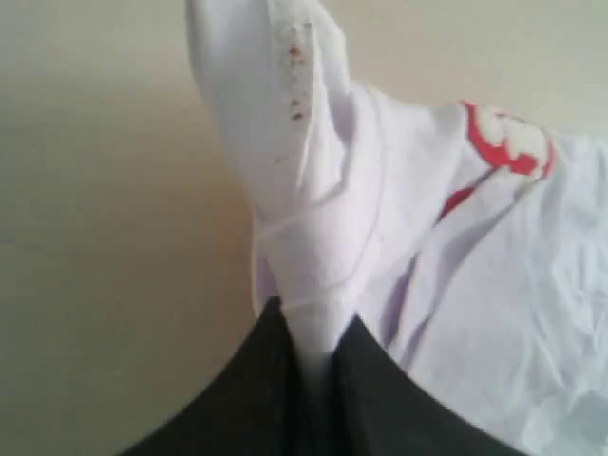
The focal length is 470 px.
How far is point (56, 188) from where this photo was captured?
0.194 m

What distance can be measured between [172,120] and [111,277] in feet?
0.246

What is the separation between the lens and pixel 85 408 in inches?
7.57

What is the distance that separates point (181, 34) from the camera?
0.222 m

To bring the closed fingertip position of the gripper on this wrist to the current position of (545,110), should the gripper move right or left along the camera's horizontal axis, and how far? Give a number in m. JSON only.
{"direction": "right", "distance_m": 0.169}

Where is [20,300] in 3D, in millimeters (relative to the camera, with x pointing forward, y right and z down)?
(185, -111, 37)

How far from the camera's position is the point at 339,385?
0.078 metres

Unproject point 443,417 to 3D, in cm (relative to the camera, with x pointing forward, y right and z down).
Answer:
(6.6, 2.0, 3.0)

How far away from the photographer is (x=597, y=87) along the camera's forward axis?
14.13 inches

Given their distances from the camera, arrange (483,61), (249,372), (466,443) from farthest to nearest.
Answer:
(483,61)
(249,372)
(466,443)

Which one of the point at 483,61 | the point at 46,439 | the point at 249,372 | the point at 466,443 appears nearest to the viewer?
the point at 466,443

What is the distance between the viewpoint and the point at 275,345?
8.9 centimetres

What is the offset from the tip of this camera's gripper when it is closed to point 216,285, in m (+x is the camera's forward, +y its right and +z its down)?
(0.099, -0.042, 0.005)

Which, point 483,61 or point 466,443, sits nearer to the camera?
point 466,443

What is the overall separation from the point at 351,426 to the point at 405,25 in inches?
10.36

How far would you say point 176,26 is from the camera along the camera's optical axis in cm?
22.1

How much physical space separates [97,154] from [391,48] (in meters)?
0.174

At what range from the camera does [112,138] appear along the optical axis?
205 mm

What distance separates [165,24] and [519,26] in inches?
9.54

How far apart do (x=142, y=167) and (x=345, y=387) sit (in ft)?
0.529

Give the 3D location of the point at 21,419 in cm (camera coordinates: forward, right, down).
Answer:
(18.2, -10.9, 8.2)

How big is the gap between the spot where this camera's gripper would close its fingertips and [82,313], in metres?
0.119

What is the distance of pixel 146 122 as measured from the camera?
0.211m

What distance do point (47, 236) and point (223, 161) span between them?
8.1 centimetres

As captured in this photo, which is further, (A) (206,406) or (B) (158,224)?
(B) (158,224)

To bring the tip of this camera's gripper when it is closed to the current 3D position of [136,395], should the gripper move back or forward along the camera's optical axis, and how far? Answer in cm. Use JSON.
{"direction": "forward", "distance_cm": 8.1}
